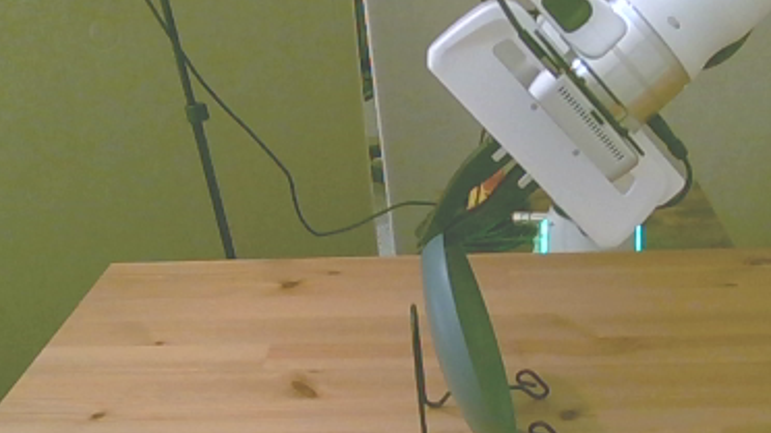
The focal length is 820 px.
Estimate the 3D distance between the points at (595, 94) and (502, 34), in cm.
7.5
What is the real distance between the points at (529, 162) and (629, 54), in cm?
10.1
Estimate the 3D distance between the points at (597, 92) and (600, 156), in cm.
5.0
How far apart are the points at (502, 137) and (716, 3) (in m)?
0.164
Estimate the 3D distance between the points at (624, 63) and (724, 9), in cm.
7.0
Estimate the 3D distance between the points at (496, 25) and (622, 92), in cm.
9.5
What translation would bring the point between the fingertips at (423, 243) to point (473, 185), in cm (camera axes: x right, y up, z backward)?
3.8, 4.0, 2.9
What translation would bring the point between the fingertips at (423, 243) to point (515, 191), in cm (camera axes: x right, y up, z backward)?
6.9, 3.6, 2.7
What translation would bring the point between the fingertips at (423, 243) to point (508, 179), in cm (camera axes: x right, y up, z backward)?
6.4, 4.4, 3.1
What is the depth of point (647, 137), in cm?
59.5
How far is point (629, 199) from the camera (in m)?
0.599
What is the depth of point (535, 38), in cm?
54.2
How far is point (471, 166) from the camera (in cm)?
59.6
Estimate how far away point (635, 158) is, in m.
0.586
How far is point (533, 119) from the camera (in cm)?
57.3
